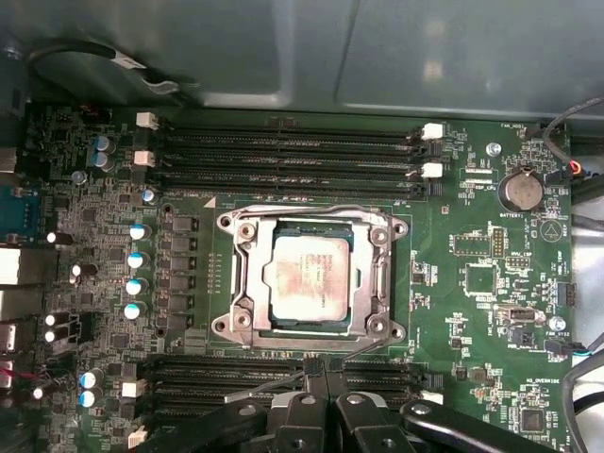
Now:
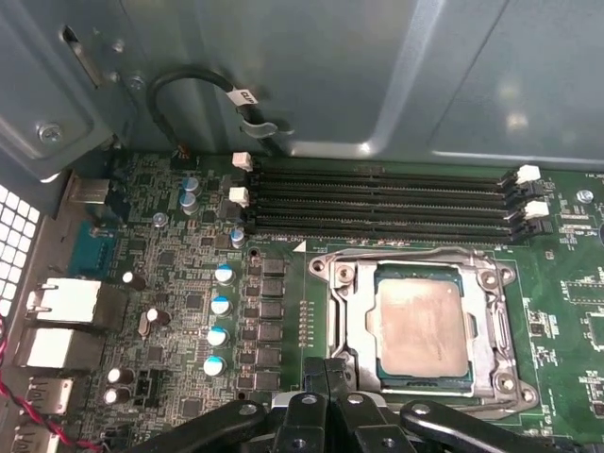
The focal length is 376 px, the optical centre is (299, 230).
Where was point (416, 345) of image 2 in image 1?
[304, 295]
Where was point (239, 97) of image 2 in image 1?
[124, 63]
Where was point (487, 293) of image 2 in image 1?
[376, 248]
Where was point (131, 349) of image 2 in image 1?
[66, 295]
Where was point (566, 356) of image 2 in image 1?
[439, 301]
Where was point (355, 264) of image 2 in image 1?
[256, 222]
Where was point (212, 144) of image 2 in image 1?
[122, 98]
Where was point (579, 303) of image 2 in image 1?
[462, 255]
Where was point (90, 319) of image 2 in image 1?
[15, 282]
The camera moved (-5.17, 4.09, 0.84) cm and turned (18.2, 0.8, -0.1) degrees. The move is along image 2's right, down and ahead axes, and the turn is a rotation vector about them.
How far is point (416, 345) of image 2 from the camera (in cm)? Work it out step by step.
Same point in image 1: (304, 295)
Lens distortion: small
With the camera's turn undone = (304, 295) rotated by (-18.2, -0.8, 0.1) degrees = (299, 430)
Shift in x = 299 - 416 = -117 px
Pixels from centre = 299 - 299 = 0 px
Depth = (focal length * move right - pixels from centre * move ahead) / shift = (376 * (-5.17) - 0 * 0.84) / (-117) = (-1943.92 - 0) / (-117) = -1943.92 / (-117) = 16.6 cm
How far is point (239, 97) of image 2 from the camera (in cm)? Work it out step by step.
Same point in image 1: (124, 63)
Lens distortion: small
With the camera's turn undone = (124, 63) rotated by (-18.2, -0.8, 0.1) degrees = (132, 191)
Shift in x = 132 - 239 = -107 px
Pixels from centre = 132 - 299 = -167 px
Depth = (focal length * move right - pixels from centre * move ahead) / shift = (376 * (-5.17) - (-167) * 0.84) / (-107) = (-1943.92 - (-140.28)) / (-107) = -1803.64 / (-107) = 16.9 cm
